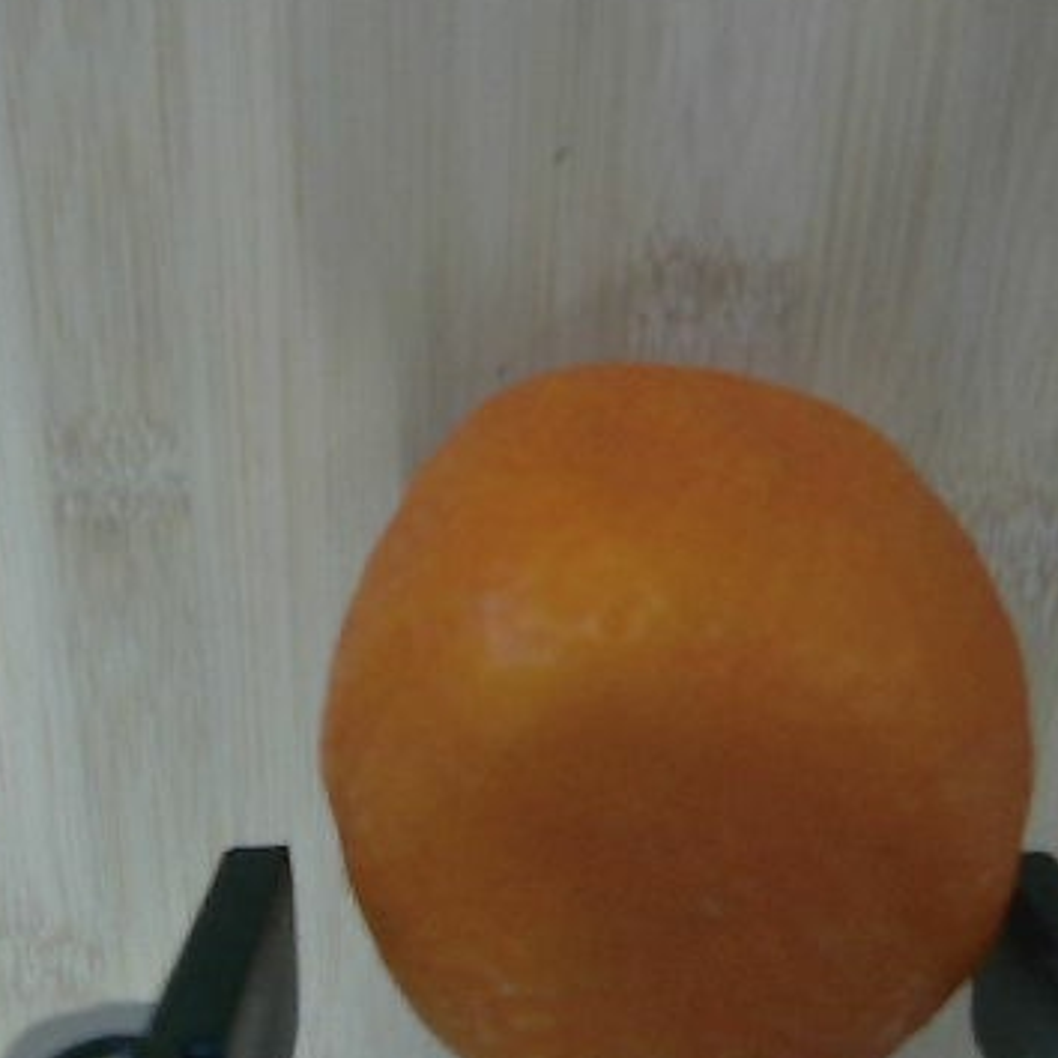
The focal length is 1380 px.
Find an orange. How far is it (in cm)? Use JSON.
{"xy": [679, 703], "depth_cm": 11.6}
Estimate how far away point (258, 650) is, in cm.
19.3
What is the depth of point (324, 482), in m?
0.181
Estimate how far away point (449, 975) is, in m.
0.126
